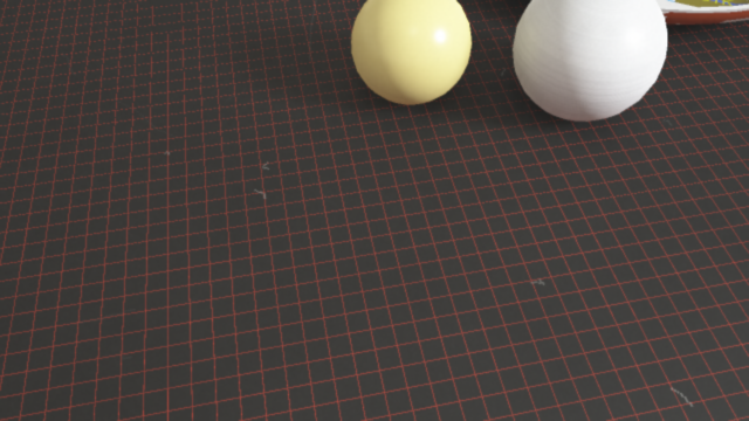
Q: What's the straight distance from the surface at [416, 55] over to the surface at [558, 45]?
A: 60 millimeters
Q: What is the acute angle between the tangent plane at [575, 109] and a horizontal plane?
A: 72 degrees
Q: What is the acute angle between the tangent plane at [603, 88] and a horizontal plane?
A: 82 degrees
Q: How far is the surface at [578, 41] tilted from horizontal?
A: 50 degrees
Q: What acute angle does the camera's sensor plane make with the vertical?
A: 52 degrees
